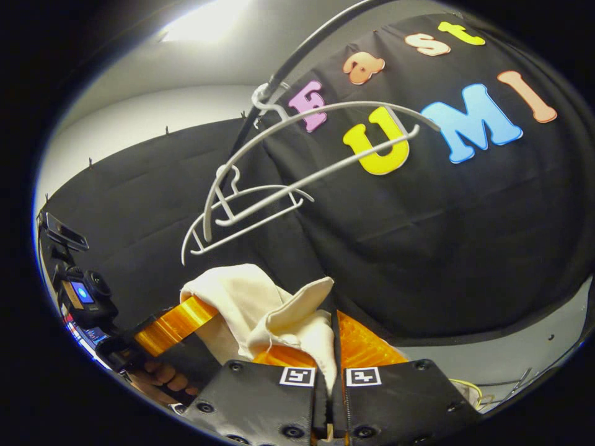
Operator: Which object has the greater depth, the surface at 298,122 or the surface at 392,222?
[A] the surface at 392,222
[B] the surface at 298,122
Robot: B
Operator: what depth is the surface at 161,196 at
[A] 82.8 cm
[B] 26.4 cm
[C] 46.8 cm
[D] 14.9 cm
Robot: A
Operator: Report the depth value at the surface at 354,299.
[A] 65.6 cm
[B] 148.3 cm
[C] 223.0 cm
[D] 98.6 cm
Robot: D
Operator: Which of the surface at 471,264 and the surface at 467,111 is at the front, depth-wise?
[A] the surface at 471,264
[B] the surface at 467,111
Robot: B
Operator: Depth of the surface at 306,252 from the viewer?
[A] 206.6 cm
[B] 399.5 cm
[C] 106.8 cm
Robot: C
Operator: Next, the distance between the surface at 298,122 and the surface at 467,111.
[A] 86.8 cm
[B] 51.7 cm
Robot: A
